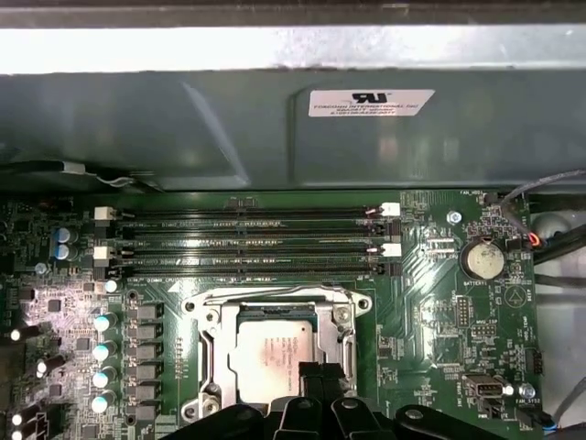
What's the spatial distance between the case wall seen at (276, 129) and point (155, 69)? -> Approx. 6.0 cm
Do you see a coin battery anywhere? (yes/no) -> Yes
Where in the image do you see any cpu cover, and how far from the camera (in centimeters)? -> (276, 353), 18.7 cm
